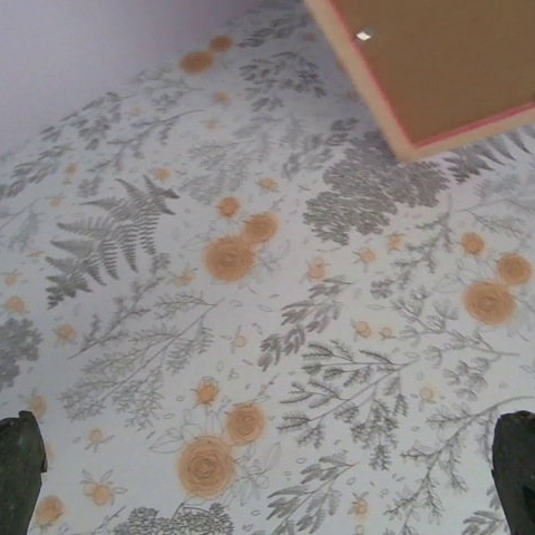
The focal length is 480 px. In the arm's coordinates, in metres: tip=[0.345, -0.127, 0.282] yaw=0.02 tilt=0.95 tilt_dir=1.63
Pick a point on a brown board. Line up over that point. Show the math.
Brown board: at (448, 69)
Where the gripper would land: (287, 510)
Offset right in the image ≈ 0.137 m
Offset up in the image ≈ 0.298 m
Image right, in the arm's axes = (cos(yaw), sin(yaw)) = (cos(0.02), sin(0.02)) = (1.000, 0.020)
Image up, in the arm's axes = (-sin(yaw), cos(yaw)) = (-0.020, 1.000)
Move = offset right · image right + offset up · image up = 0.137 · (1.000, 0.020) + 0.298 · (-0.020, 1.000) = (0.131, 0.301) m
Target = tip + move = (0.345, -0.127) + (0.131, 0.301) = (0.476, 0.174) m
Distance to move = √(0.131² + 0.301²) = 0.328 m
Lined up already (within 0.02 m)? 0.328 ≥ 0.02, so no
